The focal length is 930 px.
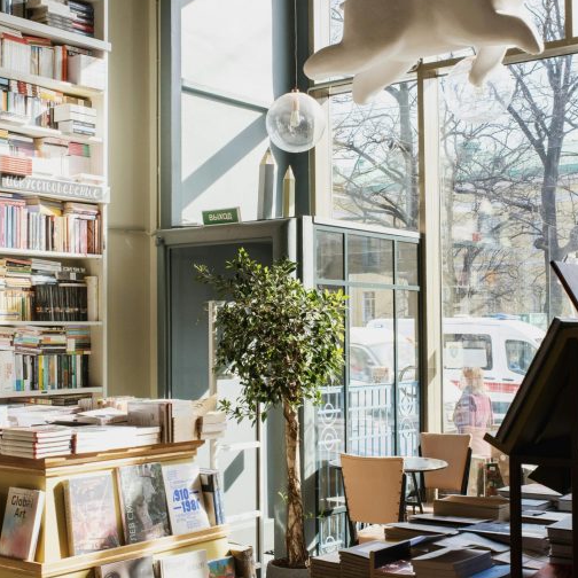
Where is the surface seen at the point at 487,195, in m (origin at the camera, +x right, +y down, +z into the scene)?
(1.50, -0.70, 7.07)

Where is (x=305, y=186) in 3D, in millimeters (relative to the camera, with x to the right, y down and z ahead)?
(139, -857, 7828)

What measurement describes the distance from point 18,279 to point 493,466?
3.56m

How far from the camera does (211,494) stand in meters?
3.96

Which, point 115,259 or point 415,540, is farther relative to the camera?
point 115,259

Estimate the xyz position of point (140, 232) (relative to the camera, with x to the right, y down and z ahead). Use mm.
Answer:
(-1118, -427, 7043)

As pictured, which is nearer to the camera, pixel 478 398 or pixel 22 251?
pixel 22 251

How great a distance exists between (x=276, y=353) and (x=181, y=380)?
5.56 feet

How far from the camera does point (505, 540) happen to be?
2566 mm

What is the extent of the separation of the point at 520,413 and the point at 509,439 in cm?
7

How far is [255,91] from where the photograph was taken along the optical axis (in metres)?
7.66

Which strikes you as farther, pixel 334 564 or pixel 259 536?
pixel 259 536

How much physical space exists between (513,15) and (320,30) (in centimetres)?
592

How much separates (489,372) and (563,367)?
16.2 feet

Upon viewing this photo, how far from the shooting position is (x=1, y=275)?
5896mm

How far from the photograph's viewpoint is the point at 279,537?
6214 mm

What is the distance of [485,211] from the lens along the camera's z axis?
7087 millimetres

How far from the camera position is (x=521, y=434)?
2.15 m

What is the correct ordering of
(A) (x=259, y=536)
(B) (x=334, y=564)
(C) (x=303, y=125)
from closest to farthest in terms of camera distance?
(B) (x=334, y=564) < (C) (x=303, y=125) < (A) (x=259, y=536)

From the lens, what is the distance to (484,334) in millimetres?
7037

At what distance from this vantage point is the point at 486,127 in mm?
7040

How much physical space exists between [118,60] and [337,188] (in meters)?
2.04

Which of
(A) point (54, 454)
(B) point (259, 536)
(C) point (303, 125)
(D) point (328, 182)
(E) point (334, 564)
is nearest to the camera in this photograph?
(E) point (334, 564)
